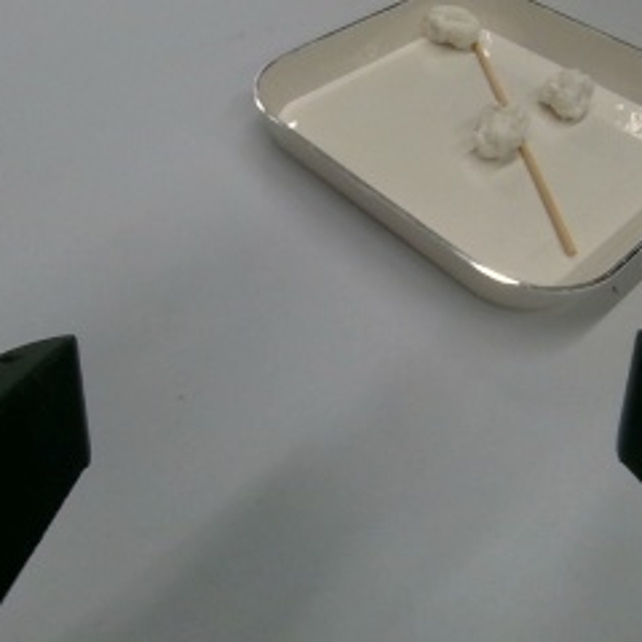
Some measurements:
After flipping this image so left swaps with right, is the white puffy ball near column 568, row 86 on the left or right?
left

To centre the white puffy ball by extending the frame, which side should I extend, left or right?
right

